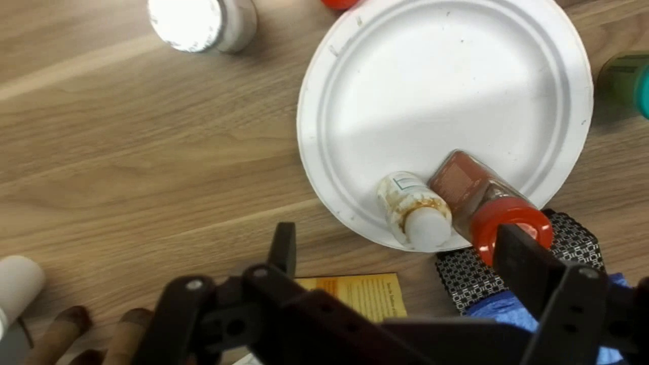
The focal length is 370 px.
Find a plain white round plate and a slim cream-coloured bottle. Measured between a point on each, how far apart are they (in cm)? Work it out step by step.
Plain white round plate: at (431, 80), depth: about 28.6 cm
Slim cream-coloured bottle: at (413, 202), depth: about 23.9 cm
Difference in the image plane: about 9.5 cm
Depth difference = 28.6 - 23.9 = 4.7 cm
Straight-line distance = sqrt(difference in the image plane^2 + depth difference^2) = sqrt(9.5^2 + 4.7^2) = 10.6 cm
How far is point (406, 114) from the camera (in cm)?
29.6
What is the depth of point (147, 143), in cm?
31.5
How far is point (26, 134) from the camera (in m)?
0.32
